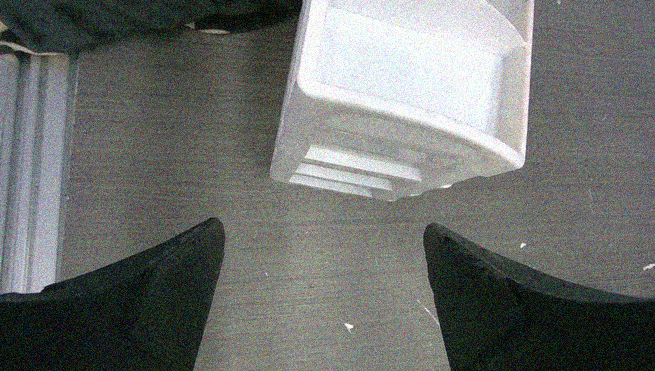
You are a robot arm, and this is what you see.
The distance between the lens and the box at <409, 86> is 24.4 centimetres.
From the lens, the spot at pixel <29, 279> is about 35.3 centimetres away.
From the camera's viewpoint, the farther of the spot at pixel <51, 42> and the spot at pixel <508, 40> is the spot at pixel <51, 42>.
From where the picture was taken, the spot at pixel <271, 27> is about 44.5 centimetres away.
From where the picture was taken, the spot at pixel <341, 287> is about 41.7 centimetres away.
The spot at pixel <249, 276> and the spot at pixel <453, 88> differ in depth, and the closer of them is the spot at pixel <453, 88>.
